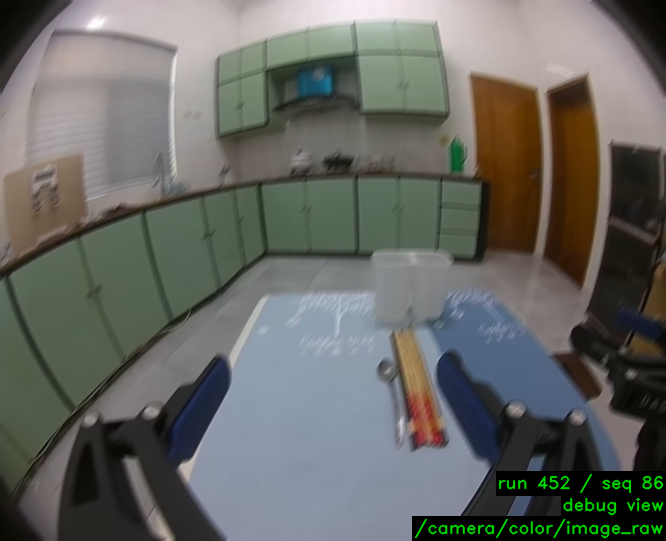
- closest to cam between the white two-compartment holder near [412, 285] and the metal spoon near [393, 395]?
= metal spoon
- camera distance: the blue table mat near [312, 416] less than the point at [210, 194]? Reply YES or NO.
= YES.
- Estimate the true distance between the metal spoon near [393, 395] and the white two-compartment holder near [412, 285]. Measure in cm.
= 21.9
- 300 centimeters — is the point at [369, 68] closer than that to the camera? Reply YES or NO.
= YES.
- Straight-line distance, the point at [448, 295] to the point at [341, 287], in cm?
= 127.9
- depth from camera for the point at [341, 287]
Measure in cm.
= 183.3
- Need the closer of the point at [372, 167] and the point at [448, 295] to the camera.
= point at [448, 295]
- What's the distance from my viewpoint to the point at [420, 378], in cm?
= 34.2
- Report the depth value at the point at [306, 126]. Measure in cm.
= 243.3
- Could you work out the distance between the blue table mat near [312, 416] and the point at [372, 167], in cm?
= 219.2
